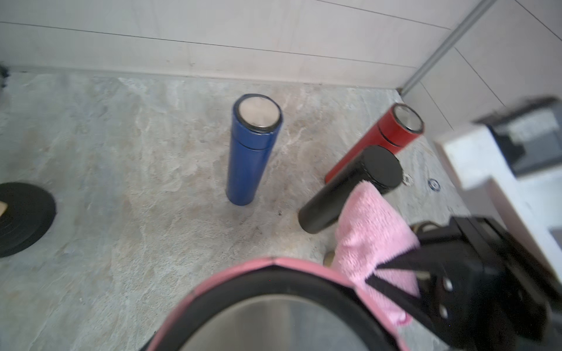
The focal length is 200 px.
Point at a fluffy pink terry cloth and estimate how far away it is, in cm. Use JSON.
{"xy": [375, 235], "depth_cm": 15.9}
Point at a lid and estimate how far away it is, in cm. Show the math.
Pixel: (383, 167)
Edges: (365, 149), (399, 183)
Span in the image = √((399 - 365)² + (183 - 149)²) = 48 px
Real span ≈ 5.9 cm
Distance from the camera = focal length · real span / span in the image = 200 · 5.9 / 48 = 24.6 cm
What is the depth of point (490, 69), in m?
0.55
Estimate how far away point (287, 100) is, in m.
0.58
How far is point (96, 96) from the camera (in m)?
0.44
